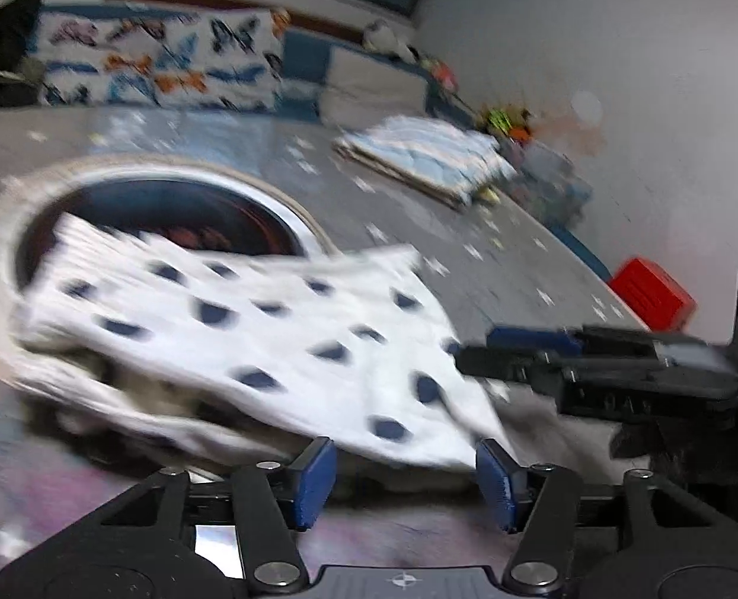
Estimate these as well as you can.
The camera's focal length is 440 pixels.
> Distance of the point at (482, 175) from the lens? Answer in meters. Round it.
0.6 m
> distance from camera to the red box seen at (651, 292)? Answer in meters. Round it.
1.3 m
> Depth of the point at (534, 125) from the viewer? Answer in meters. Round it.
2.1 m
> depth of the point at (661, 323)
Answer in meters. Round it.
1.3 m
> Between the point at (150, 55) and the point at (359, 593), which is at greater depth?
the point at (150, 55)
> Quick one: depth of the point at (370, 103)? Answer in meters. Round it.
2.1 m
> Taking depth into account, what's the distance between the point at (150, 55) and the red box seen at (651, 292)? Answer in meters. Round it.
2.1 m
